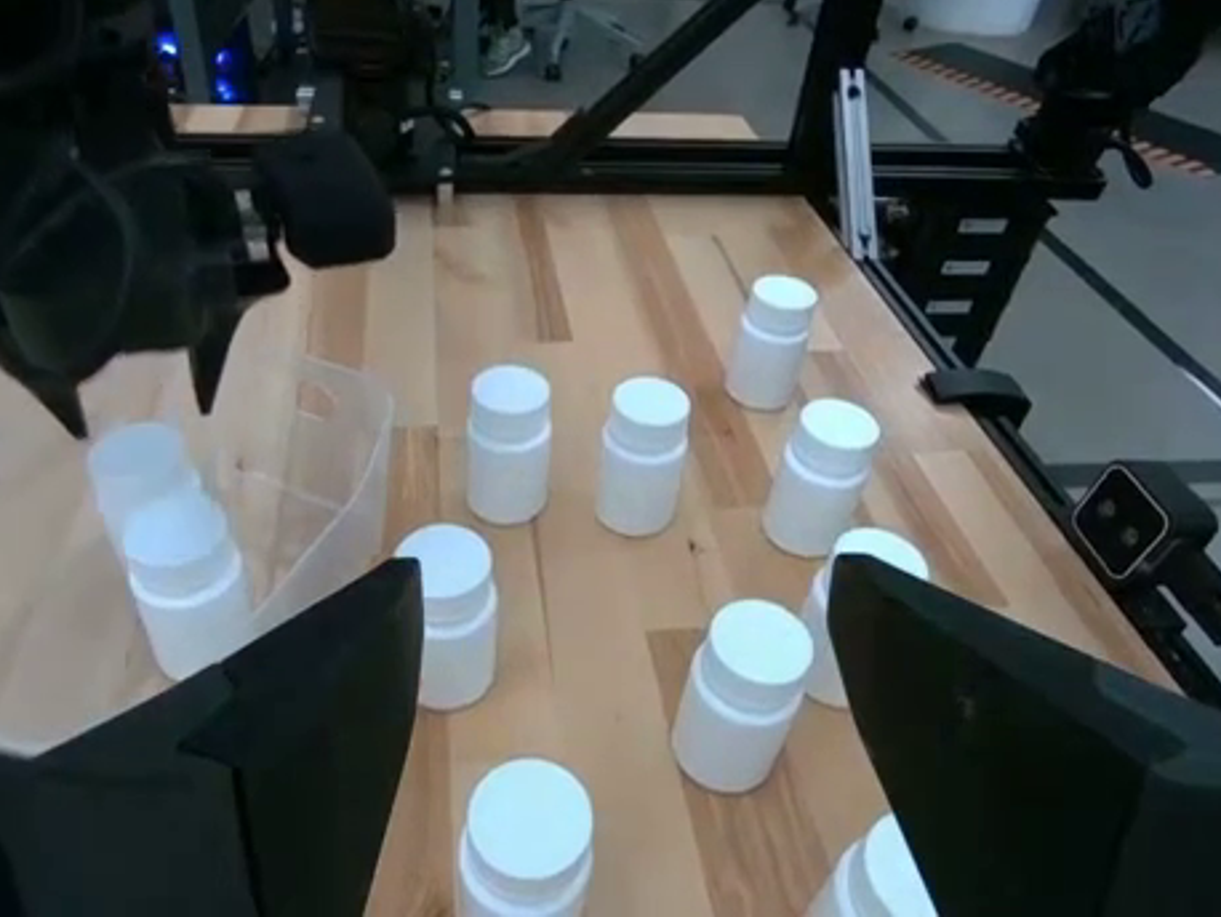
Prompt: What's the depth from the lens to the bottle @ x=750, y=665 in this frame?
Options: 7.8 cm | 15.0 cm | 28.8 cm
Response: 28.8 cm

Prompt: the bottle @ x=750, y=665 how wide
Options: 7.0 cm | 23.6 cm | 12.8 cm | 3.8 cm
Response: 3.8 cm

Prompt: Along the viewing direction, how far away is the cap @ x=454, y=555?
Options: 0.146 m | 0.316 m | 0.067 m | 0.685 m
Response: 0.316 m

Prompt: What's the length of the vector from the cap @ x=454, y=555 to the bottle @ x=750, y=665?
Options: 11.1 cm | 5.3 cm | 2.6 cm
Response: 11.1 cm

